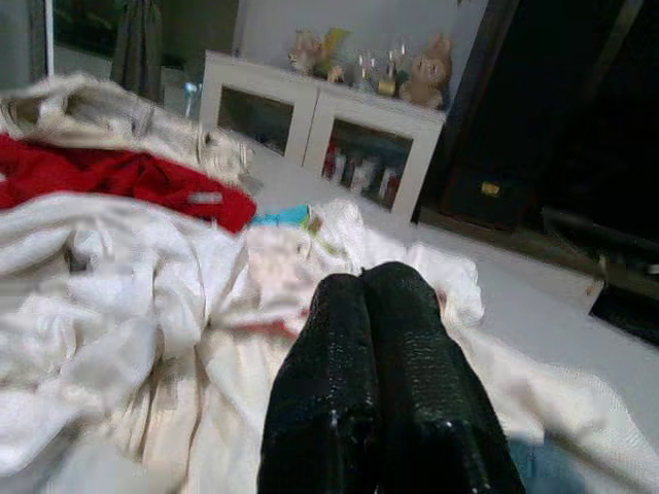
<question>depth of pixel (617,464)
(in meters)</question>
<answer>Around 0.316 m.</answer>
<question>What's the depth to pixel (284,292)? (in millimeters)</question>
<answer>Around 388 mm.</answer>
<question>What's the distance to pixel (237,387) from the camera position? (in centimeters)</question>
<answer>Around 27.6 cm.</answer>
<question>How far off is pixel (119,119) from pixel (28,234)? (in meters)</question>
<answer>Around 0.311 m.</answer>
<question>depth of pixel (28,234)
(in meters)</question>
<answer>Around 0.342 m.</answer>
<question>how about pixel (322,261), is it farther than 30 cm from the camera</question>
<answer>Yes.</answer>
